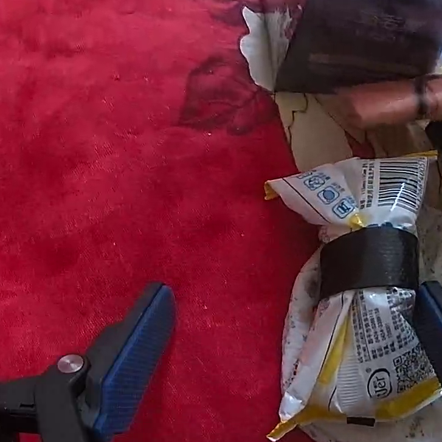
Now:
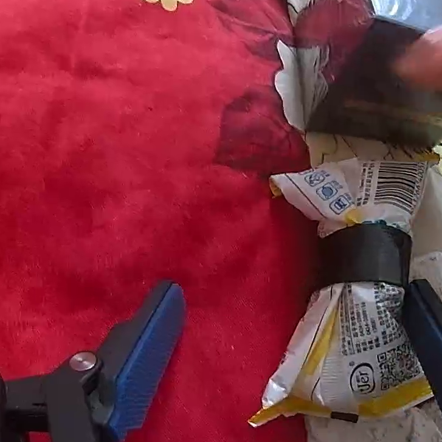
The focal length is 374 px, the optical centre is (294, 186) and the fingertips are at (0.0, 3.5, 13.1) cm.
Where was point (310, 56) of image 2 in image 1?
[275, 19]
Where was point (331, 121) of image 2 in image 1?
[300, 80]
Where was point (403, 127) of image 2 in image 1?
[374, 77]
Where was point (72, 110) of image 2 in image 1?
[42, 88]
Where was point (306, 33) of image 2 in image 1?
out of view
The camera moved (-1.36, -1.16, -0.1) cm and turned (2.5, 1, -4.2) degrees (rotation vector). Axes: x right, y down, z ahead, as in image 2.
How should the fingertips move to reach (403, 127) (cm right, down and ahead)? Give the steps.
Match in image 1: (374, 77)
Lens distortion: small
With the camera's turn undone = (374, 77) rotated by (-2.5, -1, 4.2) degrees = (373, 101)
Disparity in x = 373 − 403 = -30 px
Pixels from centre = 373 − 294 = 79 px
Depth = (focal length × move right − pixels from centre × move ahead) / disparity = (374 × (-1.36) − 79 × (-0.1)) / (-30) = (-508.64 − (-7.9)) / (-30) = -500.74 / (-30) = 16.7 cm
Right of the camera = (x − centre x) × depth / focal length = (403 − 294) × 16.7 / 374 = 4.9 cm
Down from the camera = (y − centre y) × depth / focal length = (127 − 186) × 16.7 / 374 = -2.6 cm
From the fingertips = (right, down, depth) − fingertips = (4.9, -2.6, 16.7) − (0.0, 3.5, 13.1) = (4.9, -6.1, 3.6) cm
Between the fingers? no
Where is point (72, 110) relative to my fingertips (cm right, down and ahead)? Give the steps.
Match in image 1: (42, 88)
Lens distortion: too large to triangulate
Depth by eye ≈ 11.1 cm
Right of the camera ≈ -7.7 cm
Down from the camera ≈ -2.6 cm
From the fingertips = (right, down, depth) − fingertips = (-7.7, -2.6, 11.1) − (0.0, 3.5, 13.1) = (-7.7, -6.1, -2.0) cm
Between the fingers? no
